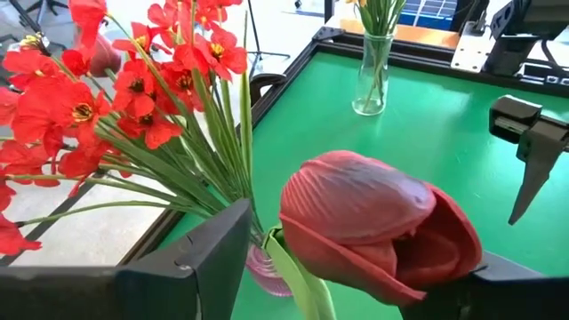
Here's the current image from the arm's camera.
Camera distance of the vase at column 266, row 272? Give it in mm. Answer: 280 millimetres.
The dark red bud at column 373, row 232 within 20 millimetres of the fingers' ends? (yes/no) Answer: No.
What vertical correction in the tool frame aligns the tool tip with the vase at column 266, row 272? Give it in mm. Answer: 140 millimetres down.
which way to nudge the arm for the vase at column 266, row 272, left or right Answer: Left.
